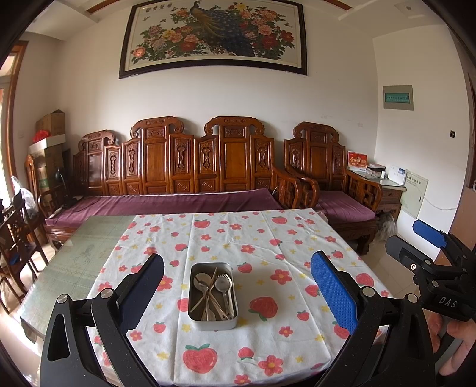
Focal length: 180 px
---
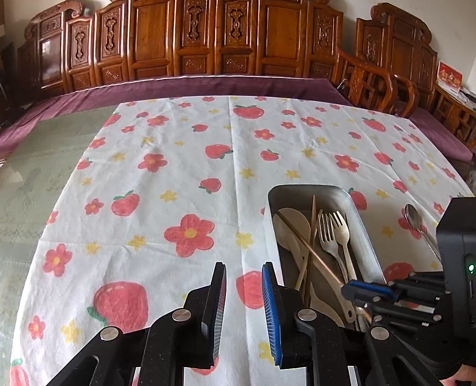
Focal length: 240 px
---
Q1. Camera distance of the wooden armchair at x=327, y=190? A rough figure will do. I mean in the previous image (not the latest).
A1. 1.6 m

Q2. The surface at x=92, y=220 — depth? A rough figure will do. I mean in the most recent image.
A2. 0.3 m

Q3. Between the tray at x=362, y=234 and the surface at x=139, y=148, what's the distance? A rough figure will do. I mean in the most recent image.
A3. 0.4 m

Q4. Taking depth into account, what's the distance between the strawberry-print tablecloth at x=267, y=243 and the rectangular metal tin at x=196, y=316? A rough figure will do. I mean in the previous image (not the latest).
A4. 0.4 m

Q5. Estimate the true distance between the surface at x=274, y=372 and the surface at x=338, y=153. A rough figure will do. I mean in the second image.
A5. 0.4 m

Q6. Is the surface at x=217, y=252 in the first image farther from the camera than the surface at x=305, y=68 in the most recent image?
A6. No

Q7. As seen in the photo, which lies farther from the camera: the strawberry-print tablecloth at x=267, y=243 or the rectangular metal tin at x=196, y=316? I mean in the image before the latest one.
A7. The strawberry-print tablecloth

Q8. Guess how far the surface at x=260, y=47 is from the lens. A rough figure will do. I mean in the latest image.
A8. 1.1 m

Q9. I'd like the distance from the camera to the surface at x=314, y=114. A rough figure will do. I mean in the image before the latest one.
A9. 1.5 m

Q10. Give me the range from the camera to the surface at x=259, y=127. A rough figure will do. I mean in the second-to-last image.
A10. 1.5 m

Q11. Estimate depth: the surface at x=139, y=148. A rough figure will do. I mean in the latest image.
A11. 0.5 m

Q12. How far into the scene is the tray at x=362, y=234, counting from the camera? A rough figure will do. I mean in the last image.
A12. 0.3 m

